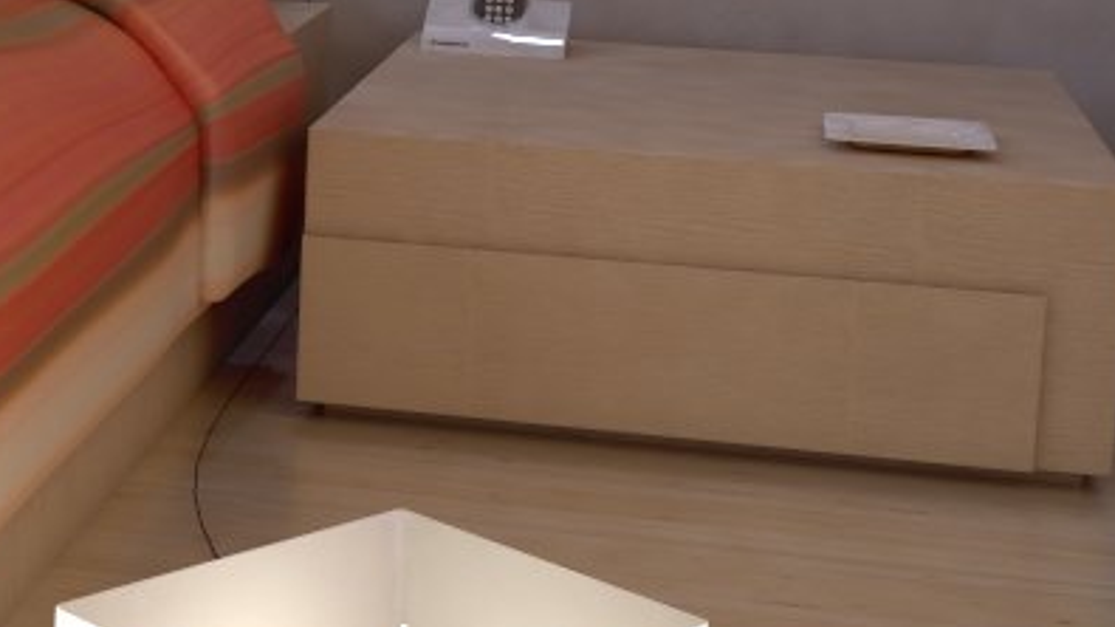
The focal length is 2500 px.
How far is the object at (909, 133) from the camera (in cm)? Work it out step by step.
Opposite edges: (821, 129), (996, 140)
Real size ≈ 19.3 cm
Apparent size = √((996 - 821)² + (140 - 129)²) = 175 px
Distance from the camera = focal length · real size / apparent size = 2500 · 19.3 / 175 = 275.7 cm
